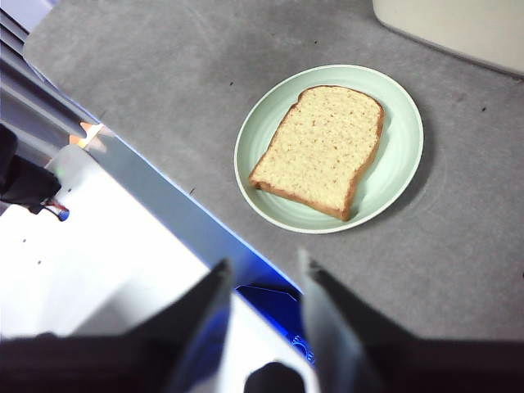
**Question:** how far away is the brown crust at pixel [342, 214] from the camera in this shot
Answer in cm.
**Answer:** 35.4 centimeters

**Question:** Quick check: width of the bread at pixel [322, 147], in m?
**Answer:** 0.110 meters

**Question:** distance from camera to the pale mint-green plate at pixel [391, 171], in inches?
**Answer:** 14.7 inches

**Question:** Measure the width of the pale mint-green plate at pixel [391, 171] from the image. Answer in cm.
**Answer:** 19.6 centimeters

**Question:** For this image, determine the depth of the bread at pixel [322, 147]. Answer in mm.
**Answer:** 385 millimeters

